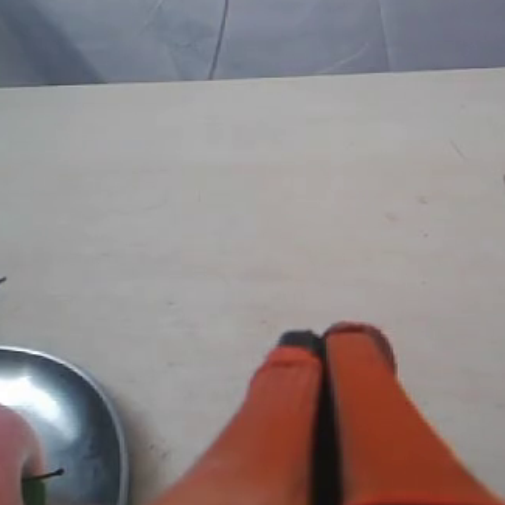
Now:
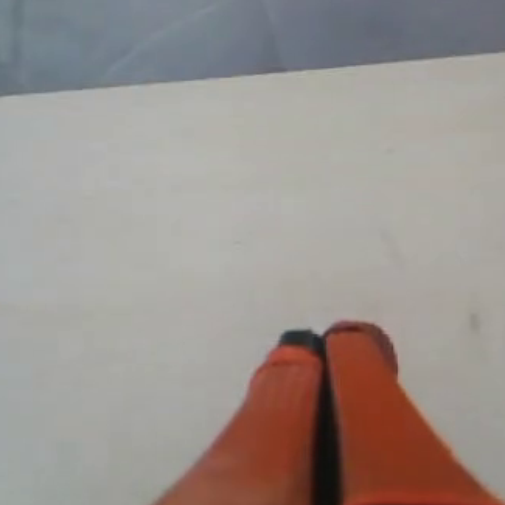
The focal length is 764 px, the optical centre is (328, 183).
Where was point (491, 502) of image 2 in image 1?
on the gripper
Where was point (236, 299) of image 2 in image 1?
[338, 169]
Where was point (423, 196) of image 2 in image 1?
[475, 129]
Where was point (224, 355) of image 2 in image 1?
[325, 190]
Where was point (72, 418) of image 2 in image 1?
[222, 212]
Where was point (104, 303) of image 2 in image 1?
[251, 168]
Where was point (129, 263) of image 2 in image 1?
[270, 153]
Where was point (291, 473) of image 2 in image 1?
on the gripper
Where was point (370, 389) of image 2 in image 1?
on the gripper
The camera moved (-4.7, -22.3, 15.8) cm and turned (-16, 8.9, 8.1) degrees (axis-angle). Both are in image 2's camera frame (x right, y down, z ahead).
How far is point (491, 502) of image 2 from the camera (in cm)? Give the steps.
Match in image 1: it moves with the camera, so can't triangulate
Estimated depth: about 7.3 cm
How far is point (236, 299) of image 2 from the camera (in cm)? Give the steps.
Match in image 1: (338, 169)
Lens distortion: small
Corrected for the turn = (338, 169) rotated by (16, -8.9, -8.1) degrees = (198, -45)
Parallax in y = -45 - 299 = -344 px
Pixels from centre = -45 - 183 = -228 px
Depth = (focal length * move down - pixels from centre * move ahead) / parallax = (764 * (-22.3) - (-228) * 15.8) / (-344) = (-17037.2 - (-3602.4)) / (-344) = -13434.8 / (-344) = 39.1 cm
